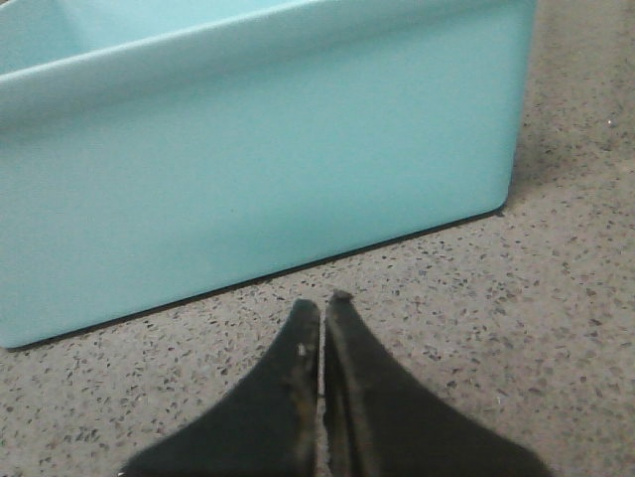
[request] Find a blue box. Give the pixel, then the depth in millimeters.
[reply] <258, 158>, 163 millimeters
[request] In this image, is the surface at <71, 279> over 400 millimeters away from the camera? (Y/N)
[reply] N
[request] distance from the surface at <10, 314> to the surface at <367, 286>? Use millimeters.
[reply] Around 130 millimeters, point to point.
